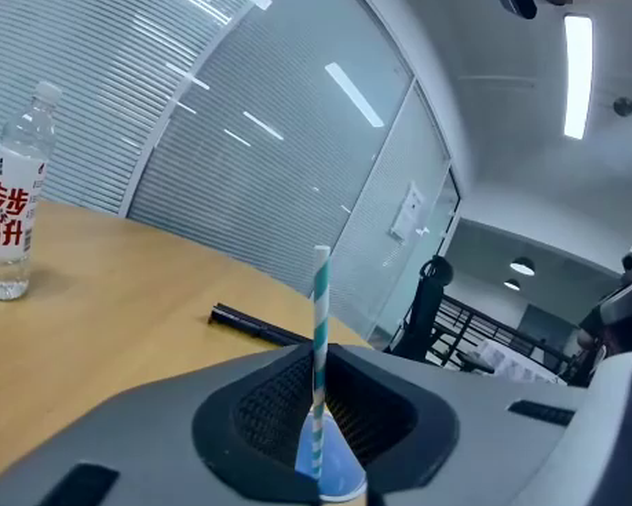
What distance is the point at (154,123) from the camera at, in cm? Roughly 55.2cm.
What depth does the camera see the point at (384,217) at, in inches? 60.0in, roughly.
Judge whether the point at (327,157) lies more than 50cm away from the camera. Yes.
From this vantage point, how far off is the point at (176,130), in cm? It's about 61.2cm away.
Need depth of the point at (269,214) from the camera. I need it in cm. It's about 97.5cm away.
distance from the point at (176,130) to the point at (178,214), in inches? They're about 12.8in apart.
